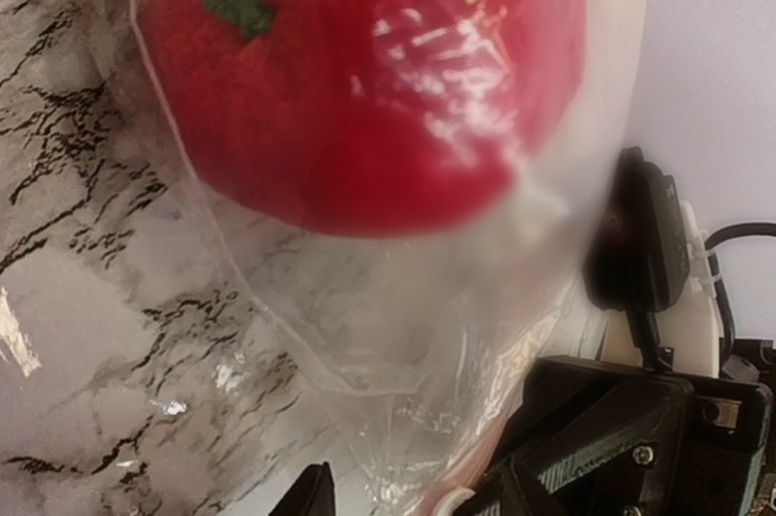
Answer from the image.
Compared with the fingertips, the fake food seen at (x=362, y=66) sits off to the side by 0.7 cm left.
